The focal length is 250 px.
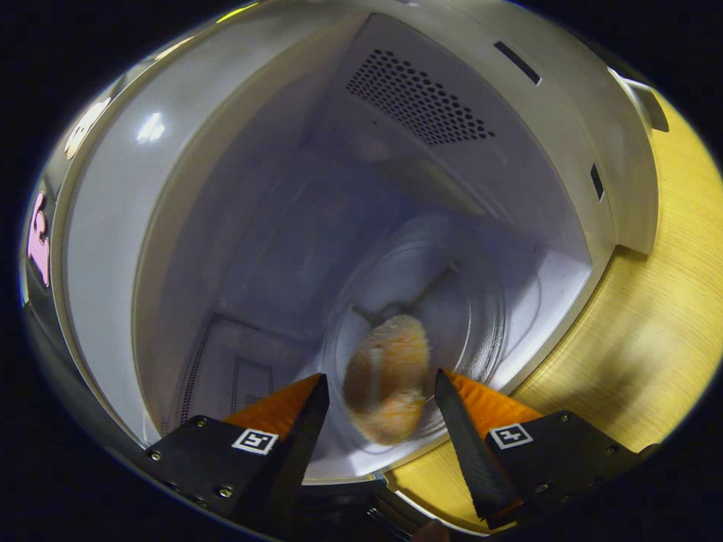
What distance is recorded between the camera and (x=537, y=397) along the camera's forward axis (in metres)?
0.111

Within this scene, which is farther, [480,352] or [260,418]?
[480,352]

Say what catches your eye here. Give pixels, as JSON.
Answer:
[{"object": "glass turntable", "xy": [474, 300]}]

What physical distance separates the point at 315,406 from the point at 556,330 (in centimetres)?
14.9

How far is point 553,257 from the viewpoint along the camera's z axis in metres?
0.122

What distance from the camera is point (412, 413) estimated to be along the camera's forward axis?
0.420 feet

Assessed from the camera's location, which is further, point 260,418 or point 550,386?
point 550,386

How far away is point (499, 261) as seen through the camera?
16.0cm

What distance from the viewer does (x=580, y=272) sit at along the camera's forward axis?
0.102 meters

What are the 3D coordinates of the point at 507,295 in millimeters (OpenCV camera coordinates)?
(102, 19, 144)

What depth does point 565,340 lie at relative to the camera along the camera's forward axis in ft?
0.379

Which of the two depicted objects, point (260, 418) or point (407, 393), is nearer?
point (260, 418)

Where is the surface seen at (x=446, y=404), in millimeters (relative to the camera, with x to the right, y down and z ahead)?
(45, 84, 107)

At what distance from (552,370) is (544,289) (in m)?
0.067

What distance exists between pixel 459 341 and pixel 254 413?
0.480ft

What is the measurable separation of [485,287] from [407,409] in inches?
4.55

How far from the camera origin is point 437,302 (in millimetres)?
194

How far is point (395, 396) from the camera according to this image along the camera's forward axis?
0.134m
